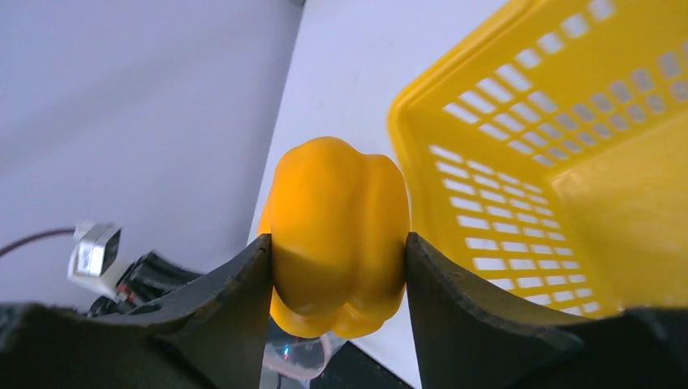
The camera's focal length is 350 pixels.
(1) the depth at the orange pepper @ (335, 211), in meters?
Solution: It's roughly 0.125 meters from the lens.
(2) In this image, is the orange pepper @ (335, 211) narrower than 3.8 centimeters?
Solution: No
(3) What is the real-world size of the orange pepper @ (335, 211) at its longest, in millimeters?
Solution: It measures roughly 78 millimeters.
